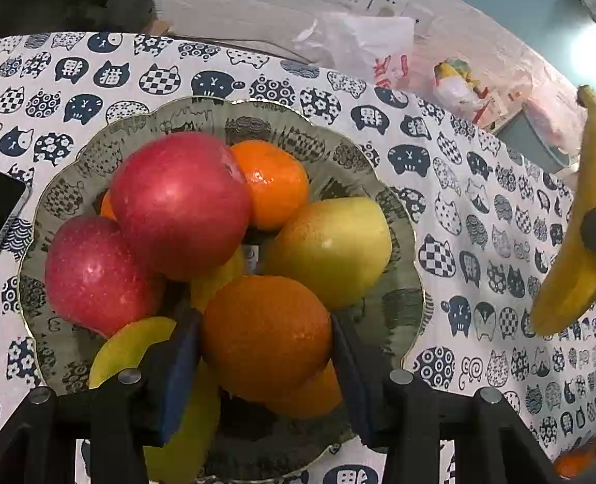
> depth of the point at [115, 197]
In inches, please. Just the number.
4.8
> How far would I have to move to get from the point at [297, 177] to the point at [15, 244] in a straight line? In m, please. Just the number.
0.221
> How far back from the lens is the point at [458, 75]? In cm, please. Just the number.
62.3
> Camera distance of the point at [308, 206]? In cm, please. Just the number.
18.5
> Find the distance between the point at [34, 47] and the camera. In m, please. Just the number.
0.211
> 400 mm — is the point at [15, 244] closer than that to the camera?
Yes.
